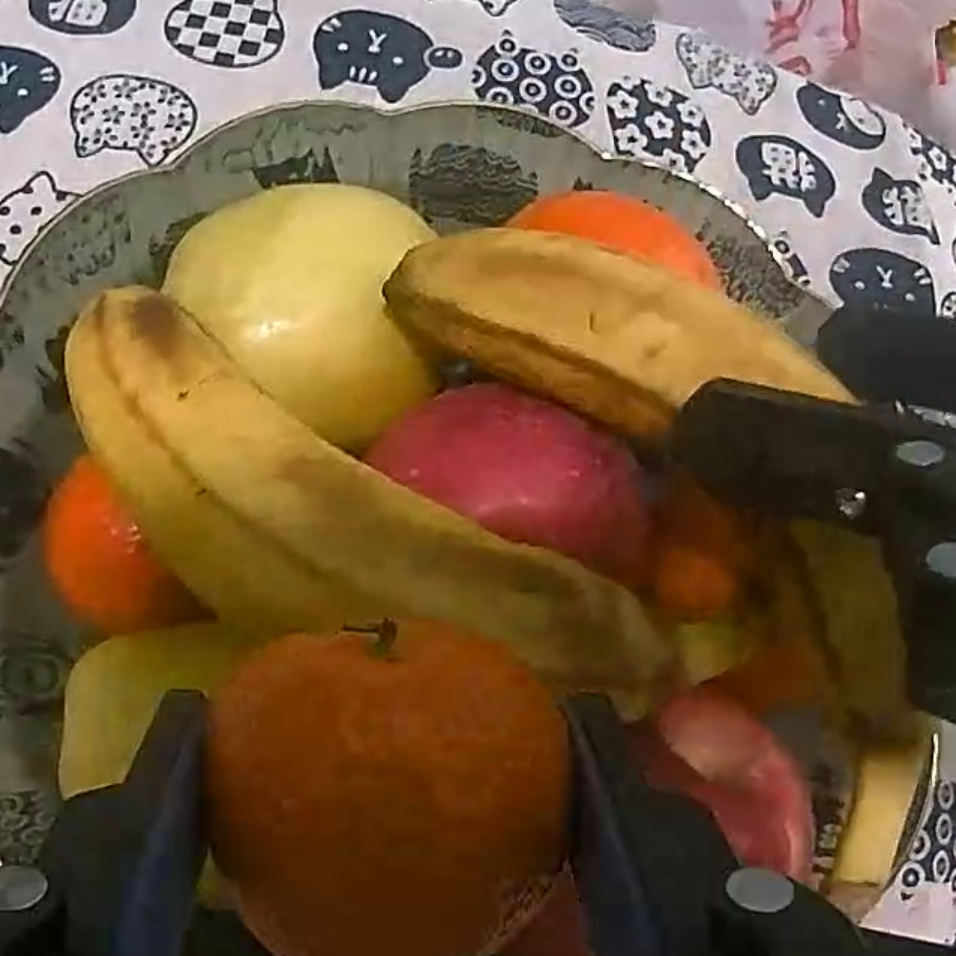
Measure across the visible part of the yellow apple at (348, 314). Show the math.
Real size ≈ 6.4 cm
Opposite edges: (237, 201), (429, 397)
Size in pixels = √((429 − 237)² + (397 − 201)²) = 274 px
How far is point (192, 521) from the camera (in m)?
0.147
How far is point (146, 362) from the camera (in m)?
0.164
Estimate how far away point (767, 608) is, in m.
0.163
